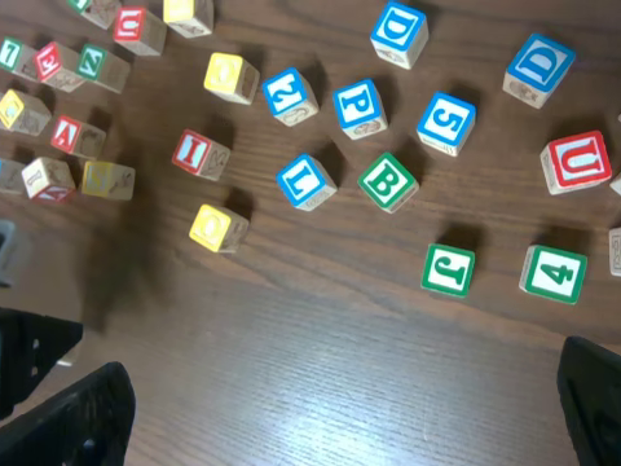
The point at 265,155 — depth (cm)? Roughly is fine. 36 cm
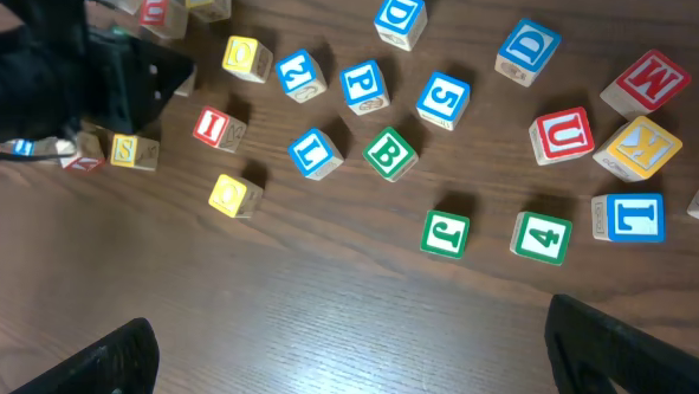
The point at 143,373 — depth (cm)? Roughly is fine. 9 cm
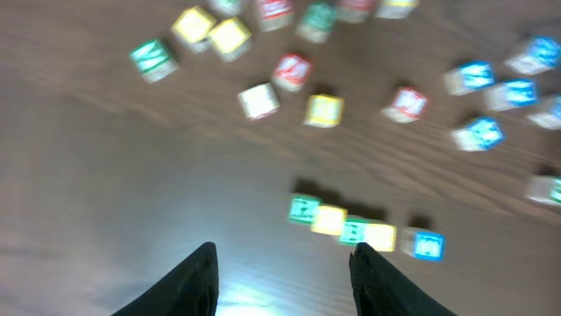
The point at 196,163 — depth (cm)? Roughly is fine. 34 cm
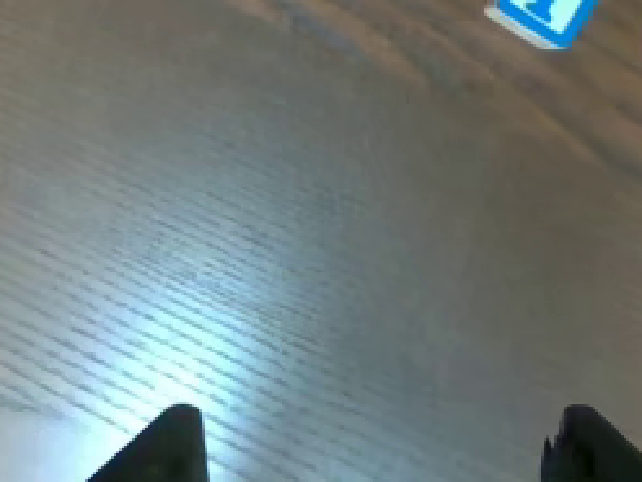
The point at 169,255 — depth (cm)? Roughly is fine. 34 cm
